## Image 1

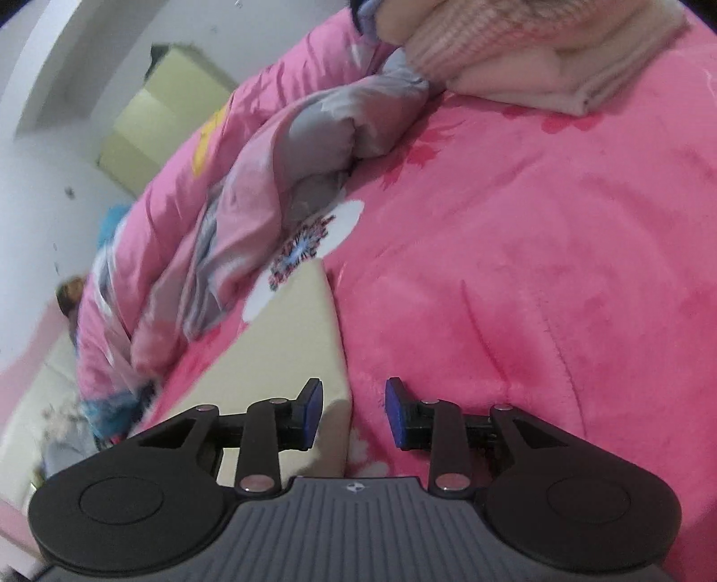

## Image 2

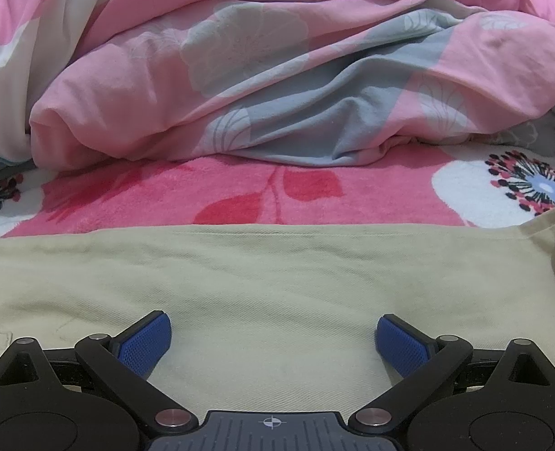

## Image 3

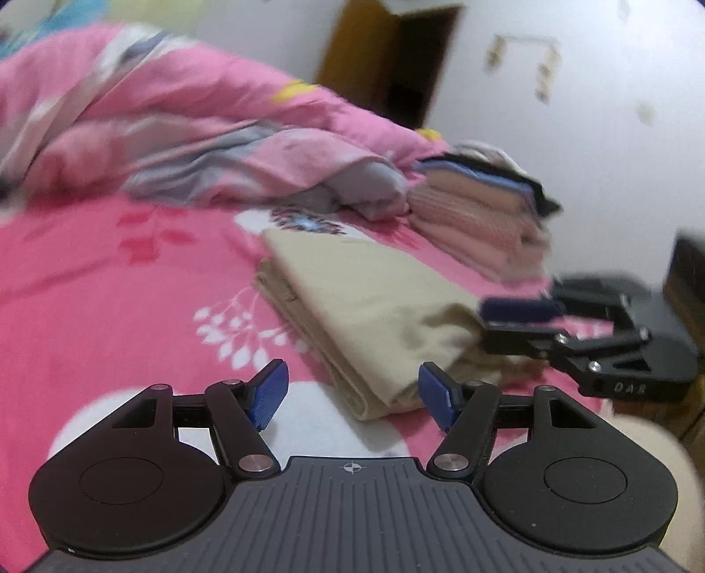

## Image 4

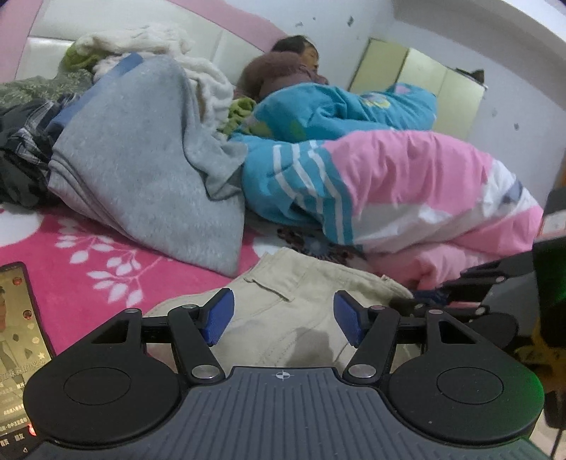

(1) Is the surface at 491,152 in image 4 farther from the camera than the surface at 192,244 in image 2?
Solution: Yes.
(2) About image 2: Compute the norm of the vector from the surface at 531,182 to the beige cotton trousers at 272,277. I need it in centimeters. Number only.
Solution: 26.2
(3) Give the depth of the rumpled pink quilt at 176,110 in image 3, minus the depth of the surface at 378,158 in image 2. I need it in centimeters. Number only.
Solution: 13.6
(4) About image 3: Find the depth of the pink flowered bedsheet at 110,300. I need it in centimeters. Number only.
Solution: 20.9
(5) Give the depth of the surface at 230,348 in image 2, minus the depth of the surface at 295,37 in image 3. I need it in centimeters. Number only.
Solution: -193.4
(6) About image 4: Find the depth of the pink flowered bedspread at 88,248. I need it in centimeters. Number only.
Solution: 20.6
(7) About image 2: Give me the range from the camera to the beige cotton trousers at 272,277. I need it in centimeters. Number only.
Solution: 15.6
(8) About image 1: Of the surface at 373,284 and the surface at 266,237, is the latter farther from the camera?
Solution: Yes.
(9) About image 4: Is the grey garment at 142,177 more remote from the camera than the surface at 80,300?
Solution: Yes.
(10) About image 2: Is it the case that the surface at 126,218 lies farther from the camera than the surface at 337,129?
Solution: No.
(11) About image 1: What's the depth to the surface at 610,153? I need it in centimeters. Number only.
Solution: 14.3
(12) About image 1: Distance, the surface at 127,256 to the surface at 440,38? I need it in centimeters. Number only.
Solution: 60.3
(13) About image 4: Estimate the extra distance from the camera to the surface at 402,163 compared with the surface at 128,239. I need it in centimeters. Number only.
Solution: 8.3
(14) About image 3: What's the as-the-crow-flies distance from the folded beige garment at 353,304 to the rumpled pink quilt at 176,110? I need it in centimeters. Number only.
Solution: 44.7
